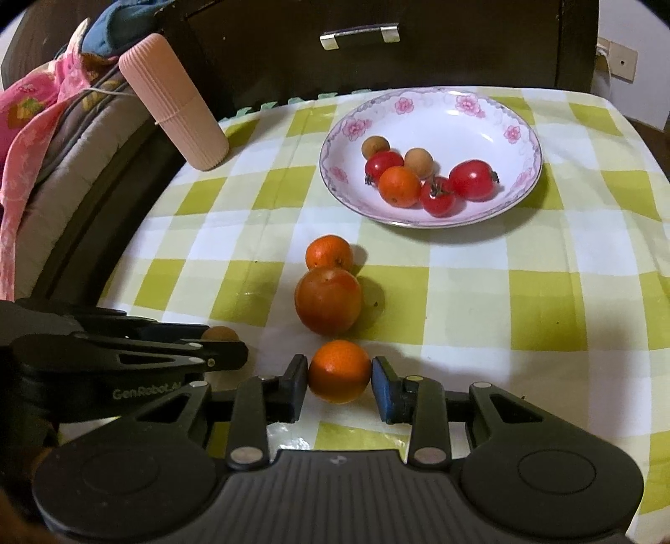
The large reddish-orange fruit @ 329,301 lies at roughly 18.1 centimeters from the camera.
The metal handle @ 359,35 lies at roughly 25.6 centimeters from the camera.
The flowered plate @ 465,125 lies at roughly 24.8 centimeters from the camera.
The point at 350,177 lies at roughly 25.0 centimeters from the camera.
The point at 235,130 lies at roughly 37.6 centimeters from the camera.
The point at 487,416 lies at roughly 6.9 centimeters from the camera.
